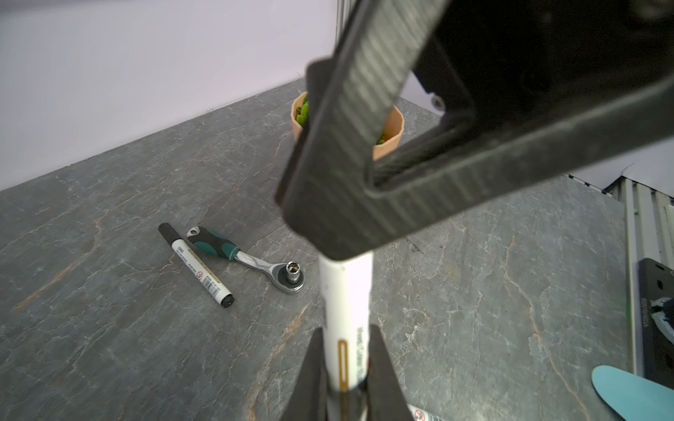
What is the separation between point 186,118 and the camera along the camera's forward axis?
1.531 feet

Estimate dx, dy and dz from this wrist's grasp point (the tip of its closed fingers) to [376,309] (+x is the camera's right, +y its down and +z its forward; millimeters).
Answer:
(41, 58, 173)

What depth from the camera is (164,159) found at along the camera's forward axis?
382 mm

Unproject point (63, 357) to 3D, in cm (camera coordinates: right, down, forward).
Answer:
(-25.1, 12.8, 21.4)

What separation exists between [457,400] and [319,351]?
0.233 meters

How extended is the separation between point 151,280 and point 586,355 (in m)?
0.485

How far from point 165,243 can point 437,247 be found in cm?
35.2

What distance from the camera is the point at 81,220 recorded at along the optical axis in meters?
0.301

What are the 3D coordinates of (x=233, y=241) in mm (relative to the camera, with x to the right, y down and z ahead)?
(-137, 41, 304)

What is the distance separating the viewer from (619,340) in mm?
271

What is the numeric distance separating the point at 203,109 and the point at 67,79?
0.610ft

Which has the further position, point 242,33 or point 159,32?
point 242,33

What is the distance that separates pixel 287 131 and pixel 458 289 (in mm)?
379

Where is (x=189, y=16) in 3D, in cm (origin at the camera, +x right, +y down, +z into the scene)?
(-25.7, -30.4, 40.3)

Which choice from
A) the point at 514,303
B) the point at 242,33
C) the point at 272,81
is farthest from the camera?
the point at 272,81

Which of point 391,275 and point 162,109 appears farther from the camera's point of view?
point 162,109

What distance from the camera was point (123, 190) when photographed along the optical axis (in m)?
0.337

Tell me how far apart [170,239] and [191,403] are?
0.546ft

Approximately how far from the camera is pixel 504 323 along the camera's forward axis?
271 mm

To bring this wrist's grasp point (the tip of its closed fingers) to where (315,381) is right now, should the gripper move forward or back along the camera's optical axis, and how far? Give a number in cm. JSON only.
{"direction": "back", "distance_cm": 3.6}

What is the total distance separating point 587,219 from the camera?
1.282 ft

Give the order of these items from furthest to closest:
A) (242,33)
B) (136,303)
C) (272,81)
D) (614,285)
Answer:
1. (272,81)
2. (242,33)
3. (614,285)
4. (136,303)

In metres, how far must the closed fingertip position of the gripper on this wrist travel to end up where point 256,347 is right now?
0.179

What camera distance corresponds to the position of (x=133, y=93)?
0.389m

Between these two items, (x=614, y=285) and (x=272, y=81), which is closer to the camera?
(x=614, y=285)

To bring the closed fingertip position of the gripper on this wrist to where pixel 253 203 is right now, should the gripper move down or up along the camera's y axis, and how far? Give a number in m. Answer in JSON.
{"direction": "up", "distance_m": 0.055}

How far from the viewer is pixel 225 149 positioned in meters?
0.412
